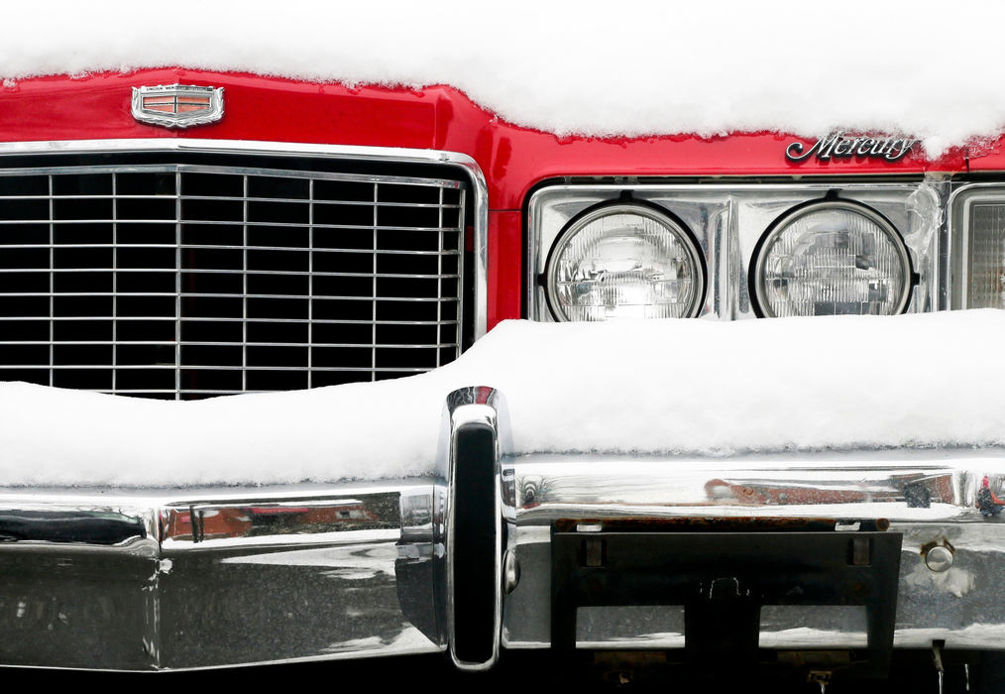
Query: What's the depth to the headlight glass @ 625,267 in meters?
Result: It's roughly 1.49 m from the lens.
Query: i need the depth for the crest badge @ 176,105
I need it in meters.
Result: 1.44 m from the camera.
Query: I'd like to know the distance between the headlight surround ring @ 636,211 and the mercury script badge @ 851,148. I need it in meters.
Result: Just about 0.21 m.
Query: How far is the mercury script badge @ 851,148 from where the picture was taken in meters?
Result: Its depth is about 1.46 m.
